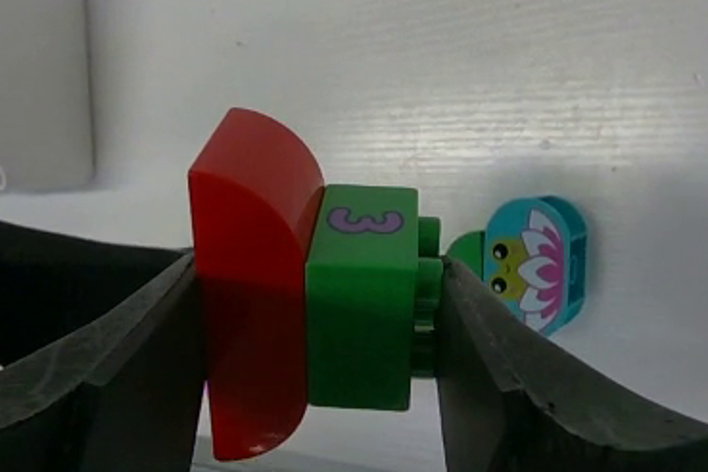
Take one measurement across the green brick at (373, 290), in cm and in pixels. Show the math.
Physical size ≈ 4.2 cm
Opposite edges: (373, 187), (373, 409)
Size in the image = 409 - 187 = 222 px
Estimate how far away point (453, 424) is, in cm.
11.1
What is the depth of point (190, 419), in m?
0.13
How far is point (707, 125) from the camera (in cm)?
31.8
